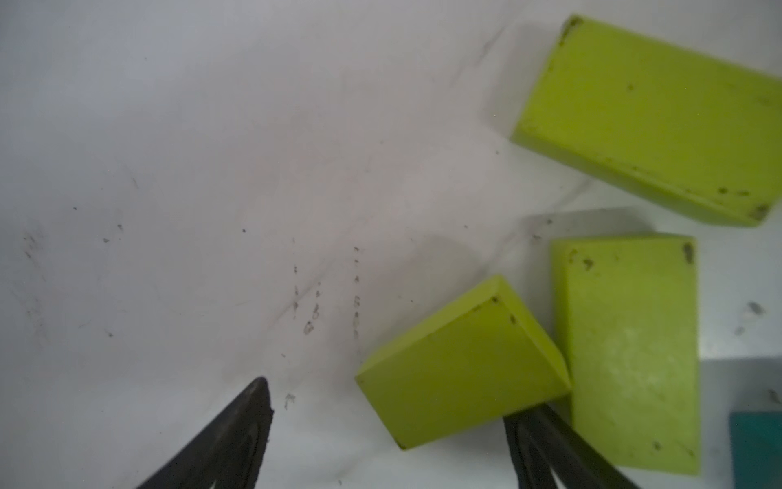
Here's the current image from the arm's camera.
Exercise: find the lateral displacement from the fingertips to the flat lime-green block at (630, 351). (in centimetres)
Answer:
6.6 centimetres right or so.
